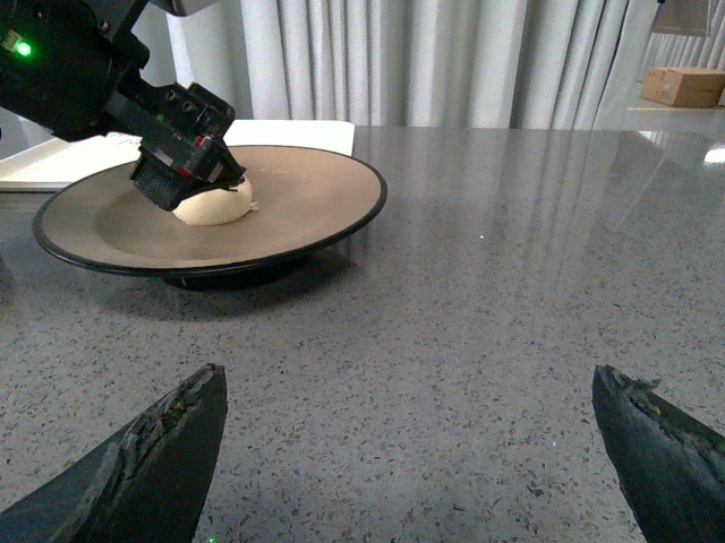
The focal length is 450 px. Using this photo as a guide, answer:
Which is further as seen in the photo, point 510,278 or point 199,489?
point 510,278

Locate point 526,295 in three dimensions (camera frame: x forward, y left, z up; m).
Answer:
(0.286, -0.104, -0.012)

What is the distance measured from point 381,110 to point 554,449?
0.599 metres

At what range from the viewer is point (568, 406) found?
8.04 inches

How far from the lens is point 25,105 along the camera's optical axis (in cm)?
21.2

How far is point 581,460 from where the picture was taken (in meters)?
0.179

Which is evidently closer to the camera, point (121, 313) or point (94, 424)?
point (94, 424)

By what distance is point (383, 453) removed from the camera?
18.3 cm

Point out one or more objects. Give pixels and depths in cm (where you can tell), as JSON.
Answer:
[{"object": "plate", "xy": [306, 192], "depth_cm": 36.1}, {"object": "cardboard box", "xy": [684, 85]}]

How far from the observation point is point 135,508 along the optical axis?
0.068 meters

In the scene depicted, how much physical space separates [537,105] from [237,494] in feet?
2.250

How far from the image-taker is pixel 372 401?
20.7cm

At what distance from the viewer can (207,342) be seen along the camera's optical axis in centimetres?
24.4

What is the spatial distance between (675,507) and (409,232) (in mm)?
300

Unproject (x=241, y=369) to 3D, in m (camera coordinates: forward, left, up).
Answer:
(0.226, 0.061, -0.047)

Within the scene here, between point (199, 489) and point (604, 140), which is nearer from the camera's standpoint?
point (199, 489)

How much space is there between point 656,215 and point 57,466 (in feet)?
1.519

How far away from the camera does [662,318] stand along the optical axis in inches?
10.40
